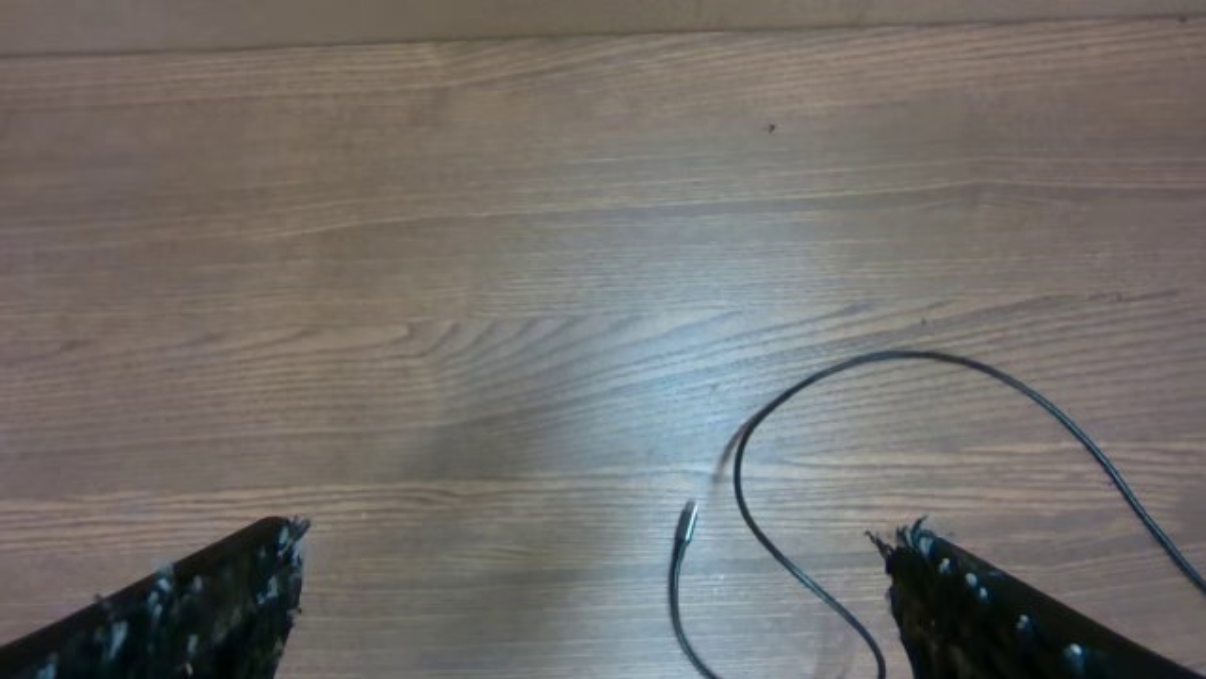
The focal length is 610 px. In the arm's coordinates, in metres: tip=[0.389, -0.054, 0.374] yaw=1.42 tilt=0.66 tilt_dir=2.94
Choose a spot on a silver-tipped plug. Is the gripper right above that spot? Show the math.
Silver-tipped plug: at (684, 534)
Spot straight below the gripper: (583, 487)
Offset right in the picture ≈ 0.077 m
Offset up in the picture ≈ -0.033 m
Picture right, in the arm's axes = (cos(yaw), sin(yaw)) = (cos(1.42), sin(1.42)) = (0.150, 0.989)
Picture up, in the arm's axes = (-sin(yaw), cos(yaw)) = (-0.989, 0.150)
Move = offset right × picture right + offset up × picture up = 0.077 × (0.150, 0.989) + (-0.033) × (-0.989, 0.150) = (0.044, 0.071) m
New position = tip + move = (0.389, -0.054) + (0.044, 0.071) = (0.433, 0.017) m
Length of the move = √(0.044² + 0.071²) = 0.084 m
Lined up (within 0.02 m)? 0.084 ≥ 0.02, so no
